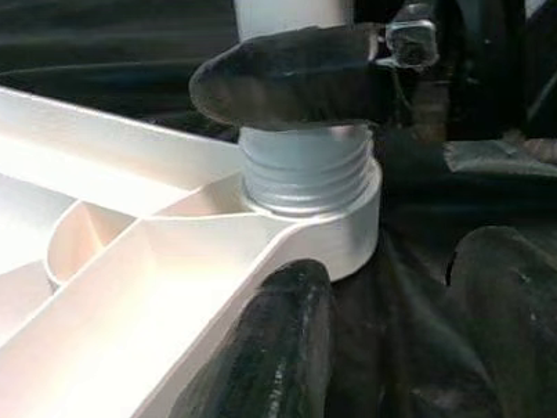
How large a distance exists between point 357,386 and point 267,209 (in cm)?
6.2

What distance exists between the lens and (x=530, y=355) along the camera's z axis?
0.226ft

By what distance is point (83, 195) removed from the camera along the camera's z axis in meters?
0.222

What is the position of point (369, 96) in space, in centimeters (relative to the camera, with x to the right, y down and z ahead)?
(2.2, -2.7, 13.4)

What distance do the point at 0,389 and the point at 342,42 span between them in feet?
0.404

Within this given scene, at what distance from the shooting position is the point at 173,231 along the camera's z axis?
18.7 cm

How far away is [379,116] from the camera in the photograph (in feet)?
0.454

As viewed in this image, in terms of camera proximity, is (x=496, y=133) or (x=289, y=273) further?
(x=496, y=133)

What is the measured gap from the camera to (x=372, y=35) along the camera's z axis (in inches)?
5.16

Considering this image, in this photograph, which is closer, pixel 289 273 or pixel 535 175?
pixel 289 273

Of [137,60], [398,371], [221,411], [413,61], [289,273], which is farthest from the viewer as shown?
[137,60]

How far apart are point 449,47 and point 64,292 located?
123 mm

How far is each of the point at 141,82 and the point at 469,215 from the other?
18.8 cm

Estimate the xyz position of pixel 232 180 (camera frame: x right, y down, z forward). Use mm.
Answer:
(-16, -10, 201)

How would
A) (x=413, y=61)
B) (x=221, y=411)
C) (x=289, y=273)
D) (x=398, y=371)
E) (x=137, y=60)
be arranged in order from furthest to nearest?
(x=137, y=60) → (x=398, y=371) → (x=413, y=61) → (x=289, y=273) → (x=221, y=411)

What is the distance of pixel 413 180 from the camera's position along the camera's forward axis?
22.7cm

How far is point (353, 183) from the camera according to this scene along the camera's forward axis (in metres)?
0.179

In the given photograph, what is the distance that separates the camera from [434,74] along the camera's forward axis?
0.430 ft

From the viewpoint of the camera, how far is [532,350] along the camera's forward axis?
0.068 meters

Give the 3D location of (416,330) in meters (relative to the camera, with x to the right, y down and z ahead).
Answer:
(0.044, 0.039, 0.177)

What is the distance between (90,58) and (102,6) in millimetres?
72

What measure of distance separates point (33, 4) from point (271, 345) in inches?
15.53

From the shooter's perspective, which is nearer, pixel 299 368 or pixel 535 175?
pixel 299 368
